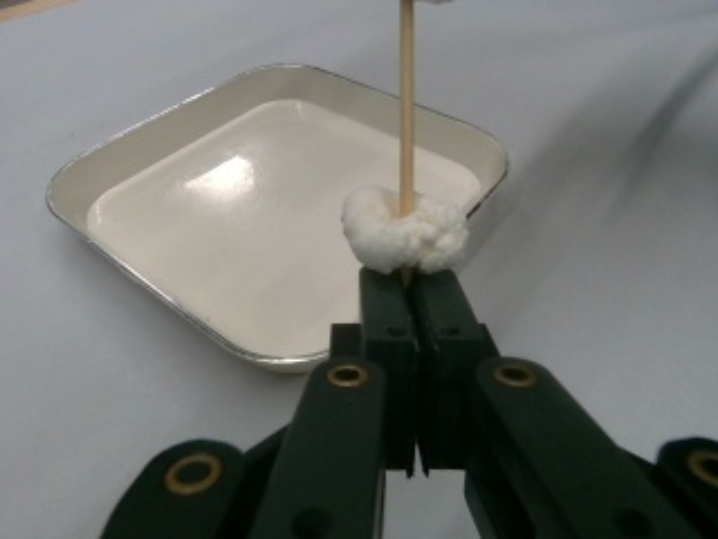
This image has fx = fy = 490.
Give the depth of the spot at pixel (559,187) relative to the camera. Approximately 22.4 cm.
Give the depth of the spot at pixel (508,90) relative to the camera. Approximately 28.7 cm.
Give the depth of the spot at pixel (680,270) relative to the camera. Approximately 19.0 cm.
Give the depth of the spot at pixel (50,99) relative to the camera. Approximately 27.3 cm.
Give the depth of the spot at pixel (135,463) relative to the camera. Approximately 13.6 cm.
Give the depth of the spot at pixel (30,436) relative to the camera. Approximately 14.1 cm.
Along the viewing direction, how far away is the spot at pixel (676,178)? About 22.9 cm.
